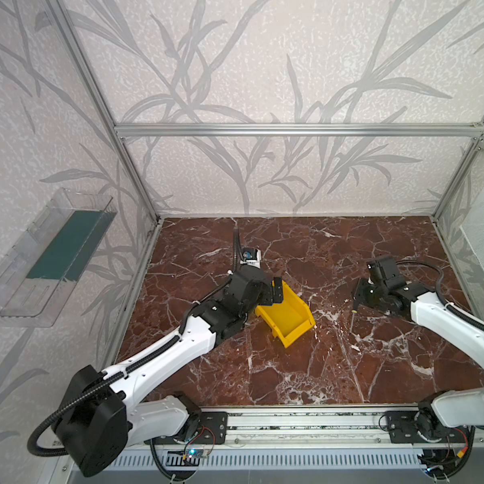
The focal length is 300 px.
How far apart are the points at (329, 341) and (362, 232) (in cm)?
48.2
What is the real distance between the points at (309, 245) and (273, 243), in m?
0.14
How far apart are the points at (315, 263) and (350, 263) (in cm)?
12.9
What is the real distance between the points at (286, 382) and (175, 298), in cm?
45.4
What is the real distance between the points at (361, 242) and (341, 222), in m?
0.13
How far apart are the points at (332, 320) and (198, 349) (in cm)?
52.1
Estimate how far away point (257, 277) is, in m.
0.61
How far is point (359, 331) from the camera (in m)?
0.93
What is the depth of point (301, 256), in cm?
110.3
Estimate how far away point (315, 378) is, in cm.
83.3
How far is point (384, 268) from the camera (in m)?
0.68
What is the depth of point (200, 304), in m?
0.61
